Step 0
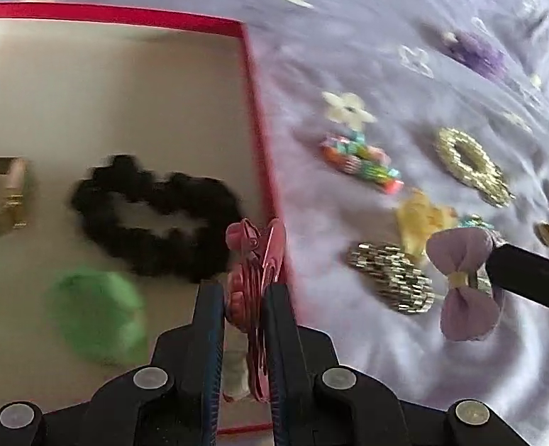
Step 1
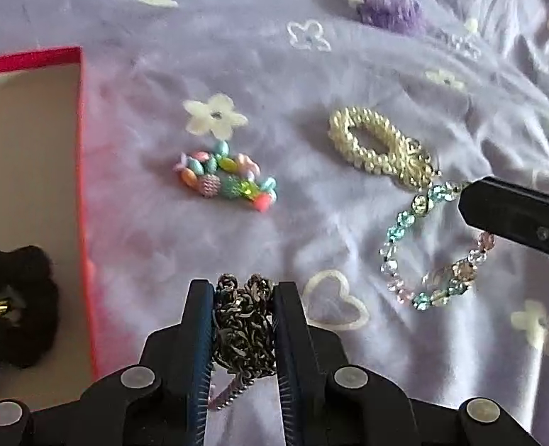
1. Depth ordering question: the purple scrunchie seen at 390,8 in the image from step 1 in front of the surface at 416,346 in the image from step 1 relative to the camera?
No.
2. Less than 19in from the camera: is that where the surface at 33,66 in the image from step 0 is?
Yes.
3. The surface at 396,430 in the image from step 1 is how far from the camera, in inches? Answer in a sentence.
The surface at 396,430 in the image from step 1 lies at roughly 2.7in from the camera.
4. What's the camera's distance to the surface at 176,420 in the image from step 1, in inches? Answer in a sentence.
The surface at 176,420 in the image from step 1 lies at roughly 2.9in from the camera.
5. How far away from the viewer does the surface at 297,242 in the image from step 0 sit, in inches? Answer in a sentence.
The depth at the surface at 297,242 in the image from step 0 is 9.6in.
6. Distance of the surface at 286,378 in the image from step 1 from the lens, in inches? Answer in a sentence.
The surface at 286,378 in the image from step 1 appears at a camera distance of 3.4in.
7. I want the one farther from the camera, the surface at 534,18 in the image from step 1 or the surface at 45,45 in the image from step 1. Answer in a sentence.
Between the surface at 534,18 in the image from step 1 and the surface at 45,45 in the image from step 1, the more distant from the lens is the surface at 534,18 in the image from step 1.
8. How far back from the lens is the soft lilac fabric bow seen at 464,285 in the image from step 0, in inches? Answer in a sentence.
The distance between the lens and the soft lilac fabric bow seen at 464,285 in the image from step 0 is 6.5in.
